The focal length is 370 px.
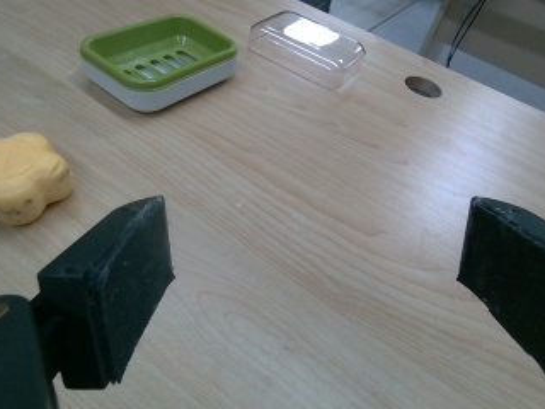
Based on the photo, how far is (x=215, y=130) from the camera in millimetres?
338

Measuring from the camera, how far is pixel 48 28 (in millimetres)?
412

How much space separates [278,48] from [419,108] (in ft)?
0.575

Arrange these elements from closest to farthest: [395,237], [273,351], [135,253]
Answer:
[135,253]
[273,351]
[395,237]

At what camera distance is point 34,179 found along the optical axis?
23.5 centimetres

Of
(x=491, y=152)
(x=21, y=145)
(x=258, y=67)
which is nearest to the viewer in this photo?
(x=21, y=145)

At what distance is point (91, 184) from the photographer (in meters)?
0.279

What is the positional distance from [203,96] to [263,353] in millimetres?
257

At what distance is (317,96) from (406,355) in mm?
277

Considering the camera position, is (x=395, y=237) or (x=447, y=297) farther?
(x=395, y=237)

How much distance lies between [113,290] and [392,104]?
0.398m

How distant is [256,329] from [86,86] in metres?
0.281

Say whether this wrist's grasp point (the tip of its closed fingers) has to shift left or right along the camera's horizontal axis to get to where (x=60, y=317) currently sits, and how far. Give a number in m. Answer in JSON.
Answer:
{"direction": "left", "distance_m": 0.052}

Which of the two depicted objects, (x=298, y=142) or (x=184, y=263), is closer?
(x=184, y=263)

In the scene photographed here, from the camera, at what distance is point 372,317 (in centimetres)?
23.6

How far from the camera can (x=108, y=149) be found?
305 millimetres

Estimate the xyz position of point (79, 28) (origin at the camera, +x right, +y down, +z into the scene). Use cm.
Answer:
(-21.3, -19.6, 42.2)

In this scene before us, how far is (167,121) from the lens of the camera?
338 mm

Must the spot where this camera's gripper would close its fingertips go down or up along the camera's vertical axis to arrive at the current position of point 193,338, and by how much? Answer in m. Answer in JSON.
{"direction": "down", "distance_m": 0.070}

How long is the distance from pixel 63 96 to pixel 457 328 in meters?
0.371

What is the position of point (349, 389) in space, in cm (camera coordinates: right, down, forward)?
(4.4, 10.4, 20.6)

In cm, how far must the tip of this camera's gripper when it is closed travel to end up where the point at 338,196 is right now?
19.5

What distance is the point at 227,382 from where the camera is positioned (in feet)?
0.659

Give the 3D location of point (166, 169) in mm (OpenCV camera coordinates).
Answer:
(-83, -28, 299)

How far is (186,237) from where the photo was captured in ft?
0.850

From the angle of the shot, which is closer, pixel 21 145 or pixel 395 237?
pixel 21 145

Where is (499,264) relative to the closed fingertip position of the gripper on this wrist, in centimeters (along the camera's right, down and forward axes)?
(3.5, 0.7, -3.2)
